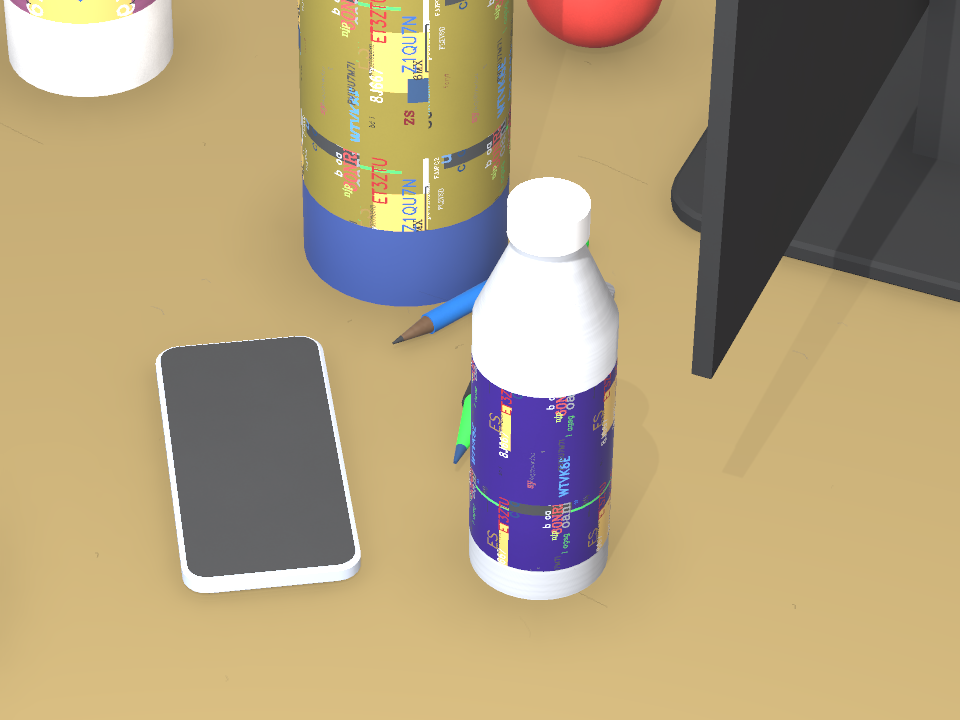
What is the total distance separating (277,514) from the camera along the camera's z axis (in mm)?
1368

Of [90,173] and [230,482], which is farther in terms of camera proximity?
[90,173]

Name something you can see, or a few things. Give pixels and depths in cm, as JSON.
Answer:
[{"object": "phone", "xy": [255, 465], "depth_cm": 138.9}]

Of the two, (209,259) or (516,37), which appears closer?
(209,259)

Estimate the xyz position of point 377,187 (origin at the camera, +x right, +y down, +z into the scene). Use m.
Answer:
(-0.042, -0.071, 1.441)

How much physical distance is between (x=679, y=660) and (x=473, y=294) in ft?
0.728

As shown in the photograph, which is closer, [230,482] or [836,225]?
[230,482]

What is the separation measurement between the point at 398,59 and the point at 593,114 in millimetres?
207

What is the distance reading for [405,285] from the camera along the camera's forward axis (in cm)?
147.3

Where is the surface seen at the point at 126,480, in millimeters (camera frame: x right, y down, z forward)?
(-140, 48, 1394)

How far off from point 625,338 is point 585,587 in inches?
6.01

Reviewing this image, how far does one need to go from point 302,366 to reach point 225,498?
0.085 meters

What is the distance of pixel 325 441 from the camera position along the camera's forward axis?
1401mm

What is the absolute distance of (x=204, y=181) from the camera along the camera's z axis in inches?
60.86

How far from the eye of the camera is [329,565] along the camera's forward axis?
134.6 cm

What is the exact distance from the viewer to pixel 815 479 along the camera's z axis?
1399 millimetres

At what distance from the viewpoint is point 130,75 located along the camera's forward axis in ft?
5.229

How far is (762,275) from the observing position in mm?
1349
